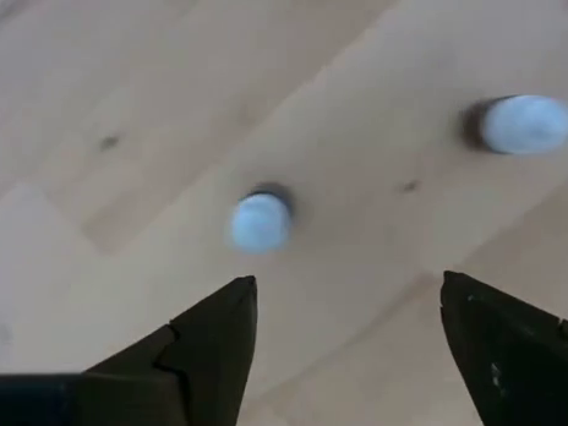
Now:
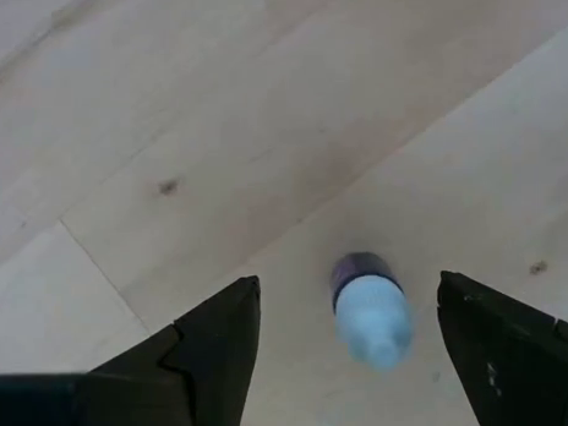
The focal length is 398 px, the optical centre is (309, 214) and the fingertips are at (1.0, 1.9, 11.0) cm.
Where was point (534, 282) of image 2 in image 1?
[407, 198]
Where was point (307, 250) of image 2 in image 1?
[225, 182]
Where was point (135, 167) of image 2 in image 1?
[83, 127]
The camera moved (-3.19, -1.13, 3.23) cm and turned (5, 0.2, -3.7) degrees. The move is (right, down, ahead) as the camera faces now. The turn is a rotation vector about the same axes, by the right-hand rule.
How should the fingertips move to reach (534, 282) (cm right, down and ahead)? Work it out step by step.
Match in image 1: (407, 198)
Lens distortion: small
Without the rotation = (407, 198) rotated by (-5, -0.2, 3.7) degrees = (405, 239)
Disparity in x = 405 - 534 = -129 px
Pixels from centre = 405 - 309 = 96 px
Depth = (focal length × move right - pixels from centre × move ahead) / disparity = (398 × (-3.19) - 96 × 3.23) / (-129) = (-1269.62 - 310.08) / (-129) = -1579.7 / (-129) = 12.2 cm
Right of the camera = (x - centre x) × depth / focal length = (534 - 309) × 12.2 / 398 = 6.9 cm
Down from the camera = (y - centre y) × depth / focal length = (282 - 214) × 12.2 / 398 = 2.1 cm
From the fingertips = (right, down, depth) - fingertips = (6.9, 2.1, 12.2) - (1.0, 1.9, 11.0) = (5.9, 0.2, 1.2) cm
Is that point where the fingertips would close? no
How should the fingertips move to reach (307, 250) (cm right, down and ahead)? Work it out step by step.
Match in image 1: (225, 182)
Lens distortion: small
Without the rotation = (225, 182) rotated by (-5, -0.2, 3.7) degrees = (225, 211)
Disparity in x = 225 - 307 = -82 px
Pixels from centre = 225 - 309 = -84 px
Depth = (focal length × move right - pixels from centre × move ahead) / disparity = (398 × (-3.19) - (-84) × 3.23) / (-82) = (-1269.62 - (-271.32)) / (-82) = -998.3 / (-82) = 12.2 cm
Right of the camera = (x - centre x) × depth / focal length = (307 - 309) × 12.2 / 398 = -0.1 cm
Down from the camera = (y - centre y) × depth / focal length = (250 - 214) × 12.2 / 398 = 1.1 cm
From the fingertips = (right, down, depth) - fingertips = (-0.1, 1.1, 12.2) - (1.0, 1.9, 11.0) = (-1.1, -0.8, 1.2) cm
Is that point where the fingertips would close? maybe
